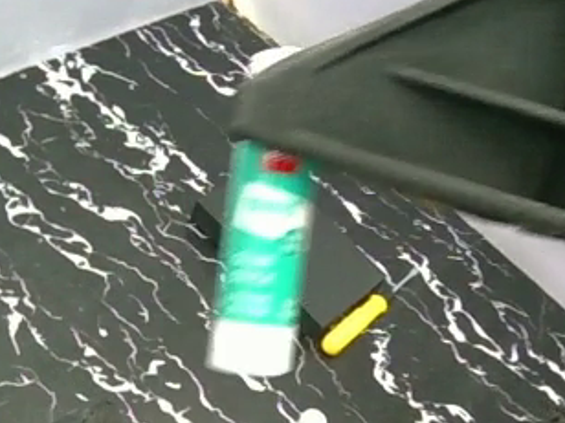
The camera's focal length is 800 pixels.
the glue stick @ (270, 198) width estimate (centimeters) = 2.0
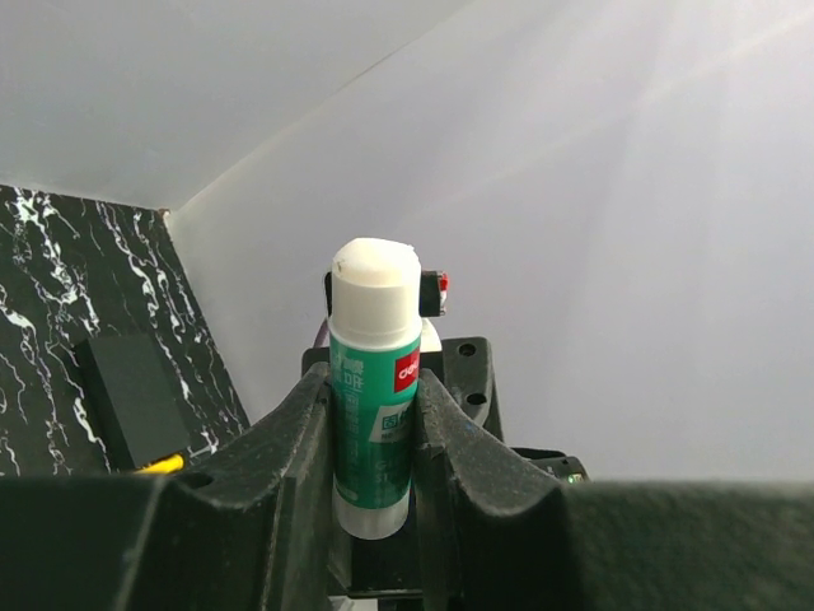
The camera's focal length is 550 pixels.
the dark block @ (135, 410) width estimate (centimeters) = 9.9
